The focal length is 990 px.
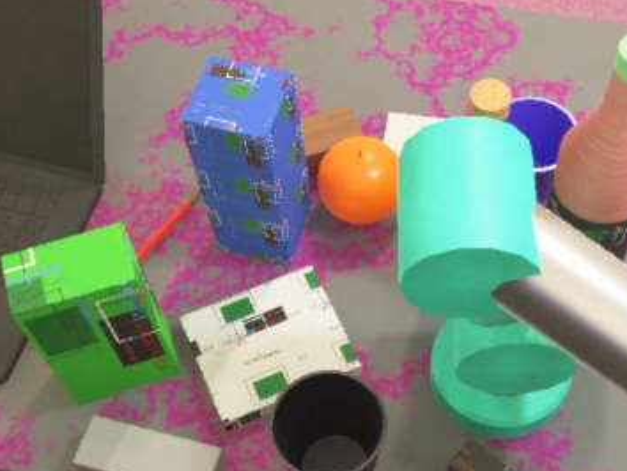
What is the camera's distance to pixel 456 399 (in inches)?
31.81

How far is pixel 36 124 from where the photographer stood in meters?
0.975

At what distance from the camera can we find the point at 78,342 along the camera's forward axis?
78.4 centimetres

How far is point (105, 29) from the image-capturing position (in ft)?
3.639

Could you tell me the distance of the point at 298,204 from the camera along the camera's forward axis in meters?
0.909

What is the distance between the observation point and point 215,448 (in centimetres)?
80.2

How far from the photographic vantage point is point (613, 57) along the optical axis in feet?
3.409

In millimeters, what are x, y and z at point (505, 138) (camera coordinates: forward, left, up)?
(633, -123, 62)

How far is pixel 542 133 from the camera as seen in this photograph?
3.096 ft

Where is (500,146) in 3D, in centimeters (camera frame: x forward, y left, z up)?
(62.8, -11.9, 5.7)

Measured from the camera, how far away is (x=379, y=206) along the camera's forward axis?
2.960ft
